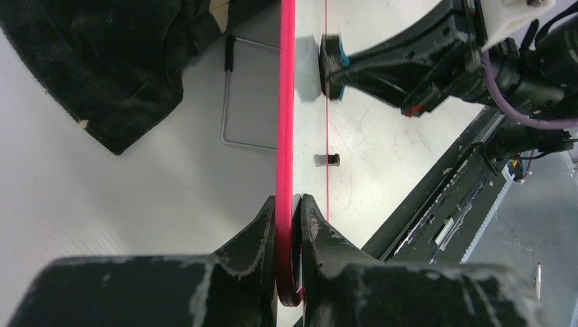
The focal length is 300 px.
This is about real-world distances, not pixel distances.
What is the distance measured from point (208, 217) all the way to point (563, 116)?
14.97 inches

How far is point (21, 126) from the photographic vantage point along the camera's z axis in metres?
0.273

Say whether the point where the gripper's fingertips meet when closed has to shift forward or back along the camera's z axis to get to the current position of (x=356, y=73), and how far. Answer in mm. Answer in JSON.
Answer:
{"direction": "forward", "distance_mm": 138}

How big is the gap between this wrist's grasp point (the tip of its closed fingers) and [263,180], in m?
0.233

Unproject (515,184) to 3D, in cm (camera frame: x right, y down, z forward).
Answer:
(51.9, 4.6, 68.2)

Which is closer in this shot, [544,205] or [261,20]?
[261,20]

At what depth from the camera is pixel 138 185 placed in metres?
0.309

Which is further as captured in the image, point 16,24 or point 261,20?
point 261,20

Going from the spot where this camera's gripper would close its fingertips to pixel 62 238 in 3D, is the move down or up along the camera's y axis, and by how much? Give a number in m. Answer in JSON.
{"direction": "down", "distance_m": 0.050}

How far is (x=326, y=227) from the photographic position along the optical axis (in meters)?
0.100

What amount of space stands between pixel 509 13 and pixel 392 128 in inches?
12.59

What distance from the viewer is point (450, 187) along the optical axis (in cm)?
56.1

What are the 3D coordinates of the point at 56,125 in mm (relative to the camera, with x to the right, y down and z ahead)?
(-233, -38, 286)

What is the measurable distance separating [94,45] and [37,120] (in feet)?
0.293

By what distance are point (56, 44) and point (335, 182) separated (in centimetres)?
36.2

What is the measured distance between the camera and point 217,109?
1.212ft

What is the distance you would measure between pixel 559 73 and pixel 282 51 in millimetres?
248

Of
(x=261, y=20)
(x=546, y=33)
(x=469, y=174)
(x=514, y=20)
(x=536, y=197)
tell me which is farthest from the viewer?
(x=536, y=197)

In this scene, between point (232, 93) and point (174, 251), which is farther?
point (232, 93)

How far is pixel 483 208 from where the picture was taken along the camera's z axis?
596 millimetres

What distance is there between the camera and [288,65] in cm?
11.4

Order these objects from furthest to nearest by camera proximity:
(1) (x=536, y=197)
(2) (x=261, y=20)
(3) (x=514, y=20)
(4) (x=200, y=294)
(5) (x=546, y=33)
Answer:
(1) (x=536, y=197), (2) (x=261, y=20), (5) (x=546, y=33), (3) (x=514, y=20), (4) (x=200, y=294)

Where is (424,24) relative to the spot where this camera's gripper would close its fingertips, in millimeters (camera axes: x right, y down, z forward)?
(116, -141, 105)

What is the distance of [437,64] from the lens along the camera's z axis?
249 mm

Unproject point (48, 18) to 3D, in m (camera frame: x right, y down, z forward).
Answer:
(-0.240, -0.143, 0.286)

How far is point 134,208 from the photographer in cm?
30.3

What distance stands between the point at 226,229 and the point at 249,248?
27.5cm
